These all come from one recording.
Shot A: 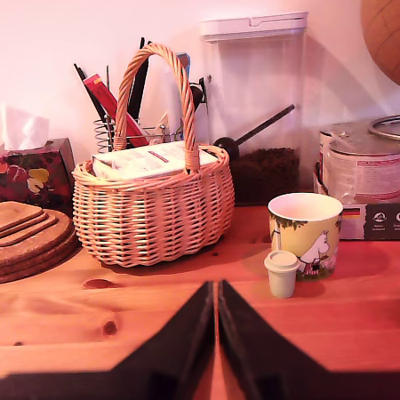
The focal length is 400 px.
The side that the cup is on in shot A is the right.
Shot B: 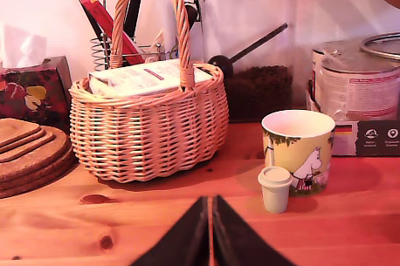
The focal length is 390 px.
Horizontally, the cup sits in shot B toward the right.
